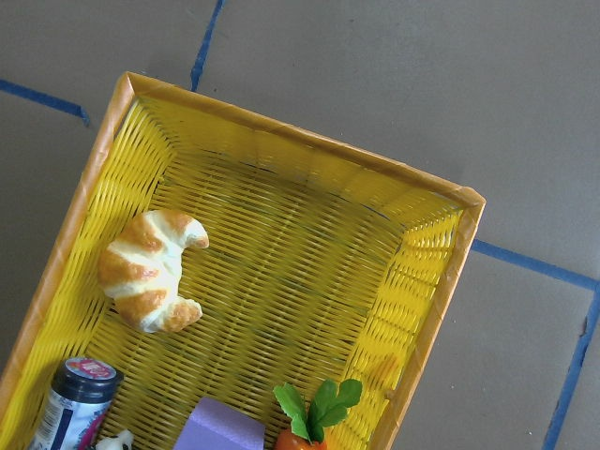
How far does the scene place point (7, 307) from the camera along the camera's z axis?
0.387m

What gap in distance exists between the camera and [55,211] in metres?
0.389

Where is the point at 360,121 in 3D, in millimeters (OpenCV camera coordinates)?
(53, -91, 385)

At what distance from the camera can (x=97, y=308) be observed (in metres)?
0.372

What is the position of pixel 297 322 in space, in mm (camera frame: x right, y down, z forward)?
(-3, 86, 374)

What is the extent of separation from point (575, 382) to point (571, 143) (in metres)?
0.208

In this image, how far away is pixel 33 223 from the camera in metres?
0.389

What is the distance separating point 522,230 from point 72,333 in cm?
39.3

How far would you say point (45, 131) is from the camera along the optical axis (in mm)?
392

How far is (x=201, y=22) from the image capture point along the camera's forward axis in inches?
15.39

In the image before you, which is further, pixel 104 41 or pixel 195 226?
pixel 104 41

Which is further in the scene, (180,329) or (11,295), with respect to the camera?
(11,295)

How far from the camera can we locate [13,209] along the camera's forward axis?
390mm

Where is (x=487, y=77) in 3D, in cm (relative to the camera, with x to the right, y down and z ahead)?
(16.5, -13.0, 38.4)

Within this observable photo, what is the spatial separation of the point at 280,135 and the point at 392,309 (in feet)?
0.544

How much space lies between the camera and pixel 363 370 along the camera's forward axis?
1.163 ft

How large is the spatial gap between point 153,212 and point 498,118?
12.04 inches

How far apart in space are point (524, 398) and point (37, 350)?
399 mm

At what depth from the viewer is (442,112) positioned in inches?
15.11

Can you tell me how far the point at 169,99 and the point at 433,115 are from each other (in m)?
0.224

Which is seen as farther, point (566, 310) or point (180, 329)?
point (566, 310)
